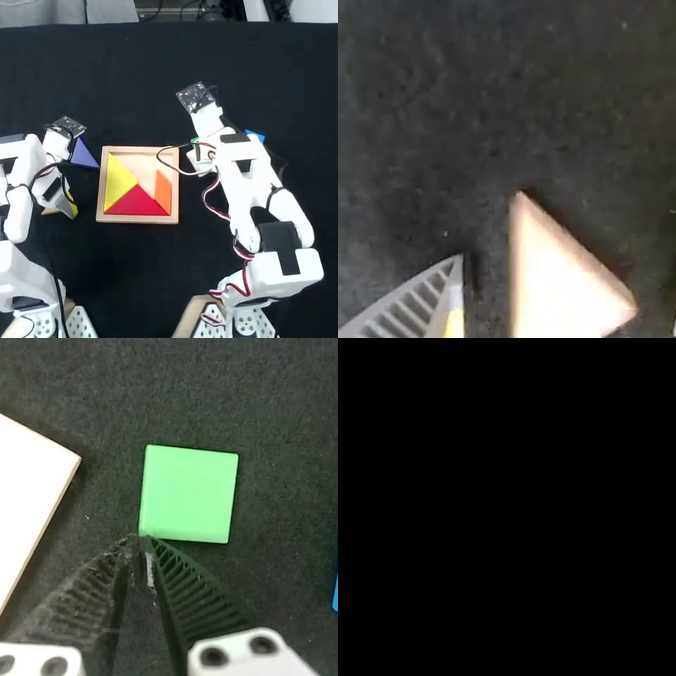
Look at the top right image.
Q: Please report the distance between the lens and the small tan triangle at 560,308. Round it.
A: ~11 centimeters.
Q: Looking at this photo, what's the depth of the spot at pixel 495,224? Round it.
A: ~11 centimeters.
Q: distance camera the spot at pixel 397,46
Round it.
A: ~9 centimeters.
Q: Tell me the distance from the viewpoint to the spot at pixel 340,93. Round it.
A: ~9 centimeters.
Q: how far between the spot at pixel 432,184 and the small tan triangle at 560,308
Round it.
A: ~4 centimeters.
